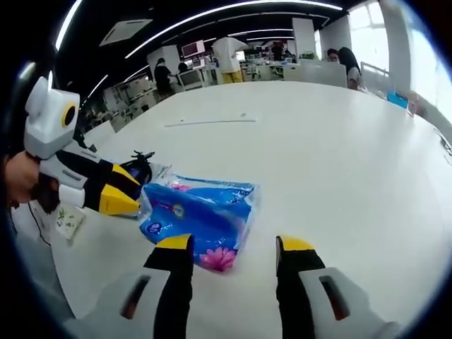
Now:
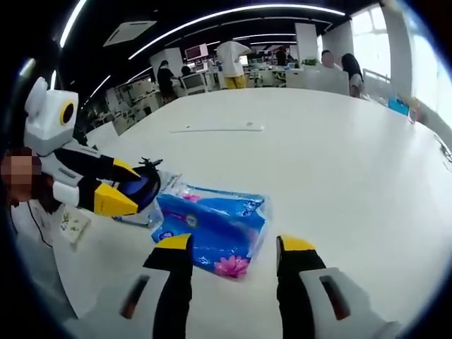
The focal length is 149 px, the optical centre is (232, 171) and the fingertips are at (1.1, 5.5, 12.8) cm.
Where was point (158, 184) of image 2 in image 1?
[149, 176]
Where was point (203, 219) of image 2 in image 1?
[189, 209]
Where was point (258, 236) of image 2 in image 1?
[245, 225]
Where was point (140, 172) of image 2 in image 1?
[132, 167]
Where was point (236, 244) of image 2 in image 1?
[224, 235]
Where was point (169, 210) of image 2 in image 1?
[157, 200]
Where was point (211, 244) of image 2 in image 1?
[198, 235]
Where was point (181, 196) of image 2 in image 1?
[170, 187]
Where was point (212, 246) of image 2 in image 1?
[199, 237]
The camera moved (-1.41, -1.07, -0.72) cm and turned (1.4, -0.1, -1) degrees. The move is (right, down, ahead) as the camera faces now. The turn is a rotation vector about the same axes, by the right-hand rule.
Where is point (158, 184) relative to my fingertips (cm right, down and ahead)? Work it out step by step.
In image 1: (149, 176)
Lens distortion: too large to triangulate
Depth: about 24.3 cm
Right of the camera: about -13.2 cm
Down from the camera: about 2.3 cm
From the fingertips = (right, down, depth) - fingertips = (-13.2, 2.3, 24.3) - (1.1, 5.5, 12.8) = (-14.3, -3.2, 11.5) cm
Between the fingers? no
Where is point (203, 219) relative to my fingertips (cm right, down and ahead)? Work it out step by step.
In image 1: (189, 209)
Lens distortion: small
Corrected for the turn = (189, 209) rotated by (-1.4, 0.1, 1) degrees = (188, 212)
Parallax in x = 188 - 203 = -15 px
Pixels from centre = 188 - 232 = -44 px
Depth = (focal length * move right - pixels from centre * move ahead) / parallax = (149 * (-1.41) - (-44) * (-0.72)) / (-15) = (-210.09 - 31.68) / (-15) = -241.77 / (-15) = 16.1 cm
Right of the camera: about -3.3 cm
Down from the camera: about 5.5 cm
From the fingertips = (right, down, depth) - fingertips = (-3.3, 5.5, 16.1) - (1.1, 5.5, 12.8) = (-4.4, 0.0, 3.3) cm
Between the fingers? no
